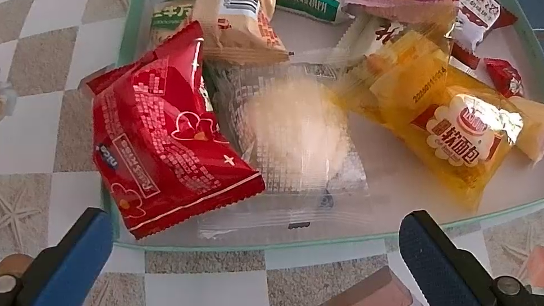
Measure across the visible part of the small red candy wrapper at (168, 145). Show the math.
Real size ~ 7.0 cm
Opposite edges: (134, 62), (196, 214)
Size in the image = sqrt((196 - 134)**2 + (214 - 62)**2) = 164 px
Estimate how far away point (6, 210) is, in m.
0.18
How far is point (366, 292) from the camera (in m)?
0.16
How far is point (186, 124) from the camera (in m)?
0.14
